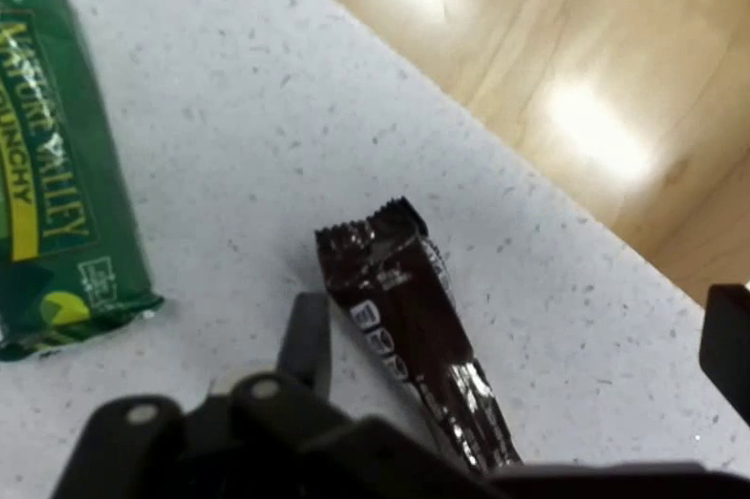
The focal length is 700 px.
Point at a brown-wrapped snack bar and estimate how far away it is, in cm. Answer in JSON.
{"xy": [420, 327], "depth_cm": 19.2}
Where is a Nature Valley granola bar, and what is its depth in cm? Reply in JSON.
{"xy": [26, 140], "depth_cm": 18.9}
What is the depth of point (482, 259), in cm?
21.7
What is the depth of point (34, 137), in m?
0.189
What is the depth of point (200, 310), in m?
0.221
